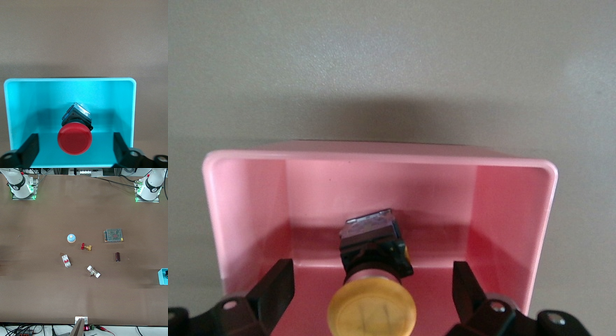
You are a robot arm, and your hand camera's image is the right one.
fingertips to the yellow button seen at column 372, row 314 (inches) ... 2
